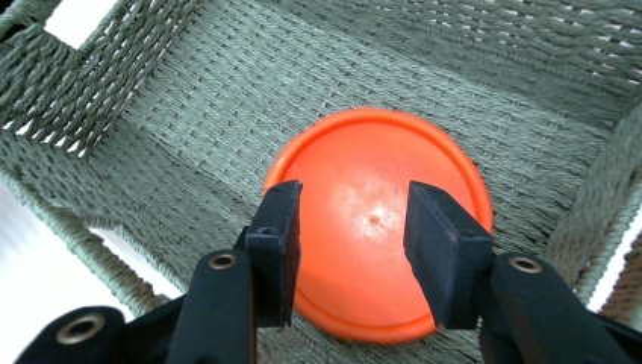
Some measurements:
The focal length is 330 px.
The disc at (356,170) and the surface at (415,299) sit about 93 mm from each other.
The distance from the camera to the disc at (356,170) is 234 mm.
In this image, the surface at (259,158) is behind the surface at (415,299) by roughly 73 mm.
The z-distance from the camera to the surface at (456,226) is 75 mm.
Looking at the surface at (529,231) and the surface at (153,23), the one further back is the surface at (153,23).
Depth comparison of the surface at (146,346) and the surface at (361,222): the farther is the surface at (361,222).
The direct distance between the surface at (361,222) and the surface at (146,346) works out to 176 mm.
